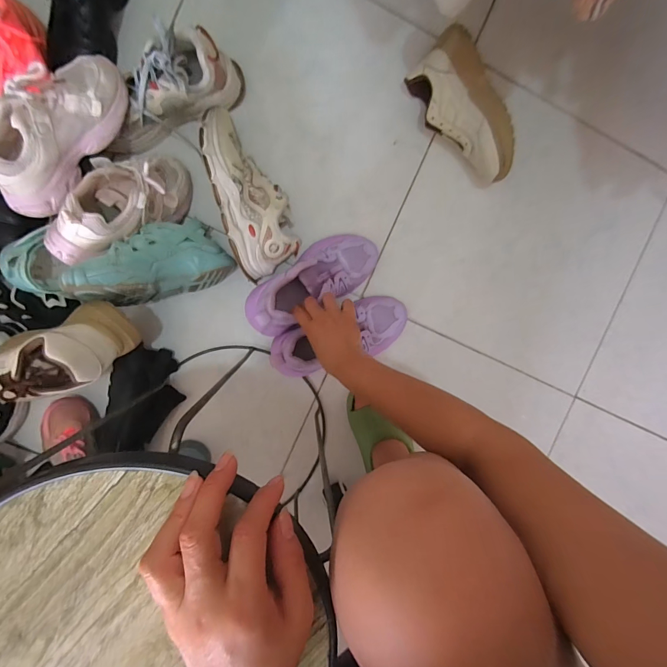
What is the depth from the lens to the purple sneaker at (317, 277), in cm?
57.9
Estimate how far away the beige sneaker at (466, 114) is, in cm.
59.3
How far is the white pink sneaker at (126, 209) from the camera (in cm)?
49.6
